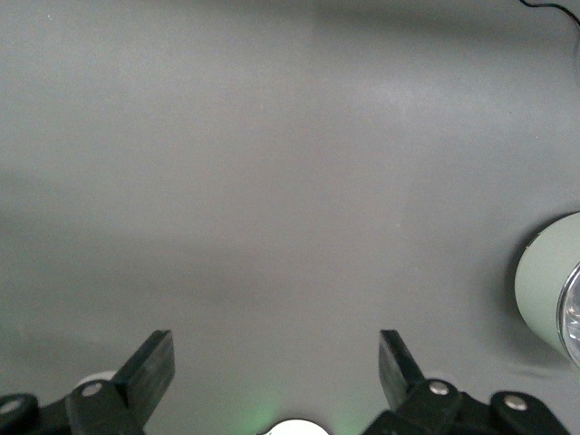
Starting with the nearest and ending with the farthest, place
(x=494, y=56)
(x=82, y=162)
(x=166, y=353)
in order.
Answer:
(x=166, y=353), (x=494, y=56), (x=82, y=162)

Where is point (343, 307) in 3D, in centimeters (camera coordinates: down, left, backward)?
(16.2, -9.4, -64.0)

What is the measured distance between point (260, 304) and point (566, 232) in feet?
1.680

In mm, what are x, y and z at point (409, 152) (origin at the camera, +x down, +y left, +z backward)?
(-110, -194, -581)

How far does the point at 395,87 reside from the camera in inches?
22.22

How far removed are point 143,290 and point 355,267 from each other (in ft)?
1.317

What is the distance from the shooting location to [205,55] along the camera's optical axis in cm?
57.9

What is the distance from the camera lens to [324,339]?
654 millimetres

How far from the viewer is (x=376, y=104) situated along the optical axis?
1.875ft

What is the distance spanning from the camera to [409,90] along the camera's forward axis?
56.4 cm

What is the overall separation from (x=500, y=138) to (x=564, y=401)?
50.0cm

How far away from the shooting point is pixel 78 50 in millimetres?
594

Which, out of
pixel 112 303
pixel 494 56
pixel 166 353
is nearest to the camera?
pixel 166 353

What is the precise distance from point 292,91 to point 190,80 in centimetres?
17.3

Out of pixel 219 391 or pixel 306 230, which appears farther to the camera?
pixel 219 391

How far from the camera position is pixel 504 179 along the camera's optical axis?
22.73 inches

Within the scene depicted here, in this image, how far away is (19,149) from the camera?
63.4cm

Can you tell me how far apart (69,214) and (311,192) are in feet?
1.485

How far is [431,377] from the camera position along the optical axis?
2.135 feet

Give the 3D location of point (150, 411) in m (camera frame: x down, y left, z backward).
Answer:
(0.070, 0.051, -0.126)

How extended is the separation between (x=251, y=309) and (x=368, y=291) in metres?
0.218

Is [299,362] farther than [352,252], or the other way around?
[299,362]

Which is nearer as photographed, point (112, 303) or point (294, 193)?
point (294, 193)
